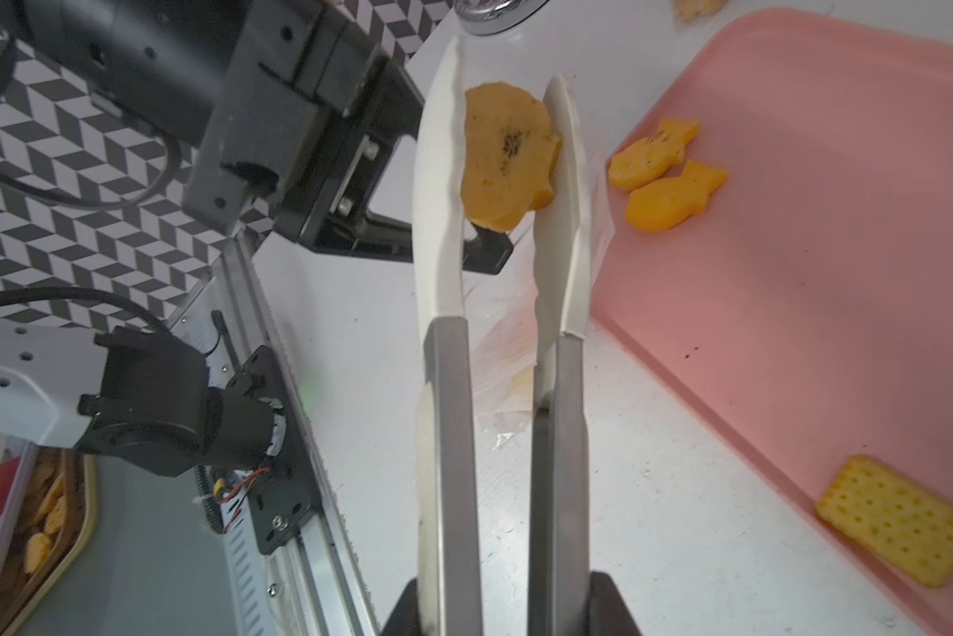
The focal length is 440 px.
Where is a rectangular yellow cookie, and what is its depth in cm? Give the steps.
Position in the image: (895, 519)
Opposite edges: (875, 552), (918, 486)
Span in the image = sqrt((918 - 875)^2 + (552 - 486)^2) = 79 px
Real span: about 3.2 cm
Depth = focal length * real span / span in the image = 440 * 3.2 / 79 = 17.8 cm
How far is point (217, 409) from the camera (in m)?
0.357
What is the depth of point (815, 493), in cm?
20.7
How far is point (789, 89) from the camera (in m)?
0.281
